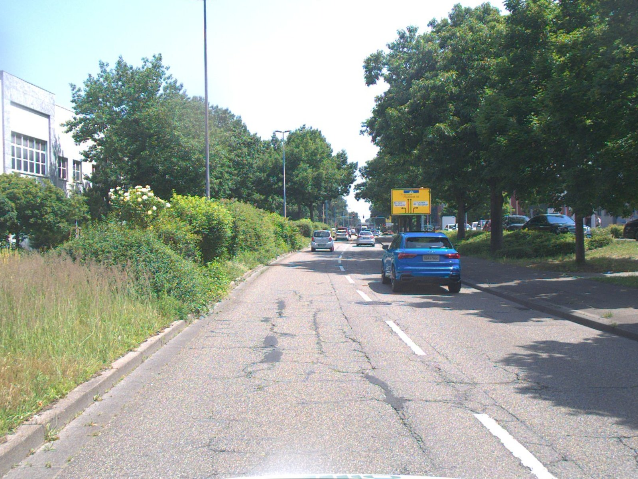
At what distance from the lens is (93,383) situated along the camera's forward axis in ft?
19.3

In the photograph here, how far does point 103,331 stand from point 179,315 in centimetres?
300

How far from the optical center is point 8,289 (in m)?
7.63

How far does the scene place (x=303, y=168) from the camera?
74.3 meters

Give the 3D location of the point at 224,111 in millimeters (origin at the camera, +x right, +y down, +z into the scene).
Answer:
(-11625, -15088, 79338)

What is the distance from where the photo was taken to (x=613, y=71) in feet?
45.0

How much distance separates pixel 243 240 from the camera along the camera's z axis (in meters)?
24.9

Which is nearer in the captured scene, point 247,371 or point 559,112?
point 247,371

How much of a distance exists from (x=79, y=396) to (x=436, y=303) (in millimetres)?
9974

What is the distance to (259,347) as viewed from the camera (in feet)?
28.3

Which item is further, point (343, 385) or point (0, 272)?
point (0, 272)

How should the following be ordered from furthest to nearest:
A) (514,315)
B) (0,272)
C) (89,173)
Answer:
1. (89,173)
2. (514,315)
3. (0,272)

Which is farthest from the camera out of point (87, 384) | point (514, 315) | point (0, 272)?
point (514, 315)

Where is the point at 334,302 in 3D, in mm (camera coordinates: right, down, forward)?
(338, 1319, 14210)

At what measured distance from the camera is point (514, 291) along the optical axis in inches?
625

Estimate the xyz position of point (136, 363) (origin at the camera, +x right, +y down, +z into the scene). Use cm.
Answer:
(-207, 134, 731)

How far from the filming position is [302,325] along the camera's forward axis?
35.0 ft

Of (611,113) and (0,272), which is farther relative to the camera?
(611,113)

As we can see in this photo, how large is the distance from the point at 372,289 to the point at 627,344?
895cm

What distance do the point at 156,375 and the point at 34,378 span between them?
1.75 m

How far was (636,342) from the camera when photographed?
9232 mm

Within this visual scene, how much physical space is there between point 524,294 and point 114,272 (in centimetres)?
1000

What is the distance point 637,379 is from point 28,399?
602 centimetres
